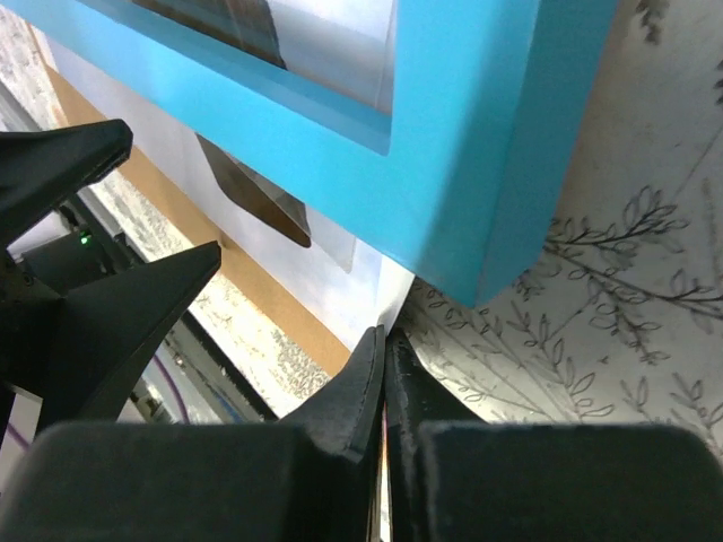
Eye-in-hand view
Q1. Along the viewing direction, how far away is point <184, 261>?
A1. 21.8 centimetres

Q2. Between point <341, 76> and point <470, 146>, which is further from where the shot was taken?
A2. point <341, 76>

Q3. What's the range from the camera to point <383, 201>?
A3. 9.1 centimetres

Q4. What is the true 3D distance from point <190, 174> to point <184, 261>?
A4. 4.0 centimetres

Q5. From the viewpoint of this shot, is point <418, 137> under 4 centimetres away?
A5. no

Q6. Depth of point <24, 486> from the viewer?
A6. 3.3 centimetres

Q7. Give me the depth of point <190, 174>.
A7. 22.5 centimetres

